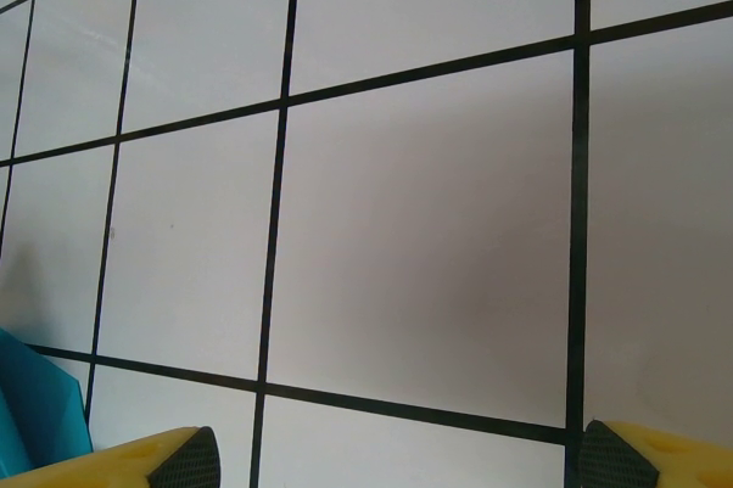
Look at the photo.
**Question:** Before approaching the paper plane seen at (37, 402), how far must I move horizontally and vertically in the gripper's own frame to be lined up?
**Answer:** Move the gripper 17.1 centimetres left and 8.4 centimetres down.

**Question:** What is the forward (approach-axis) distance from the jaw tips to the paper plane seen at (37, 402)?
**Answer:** 10.7 centimetres more.

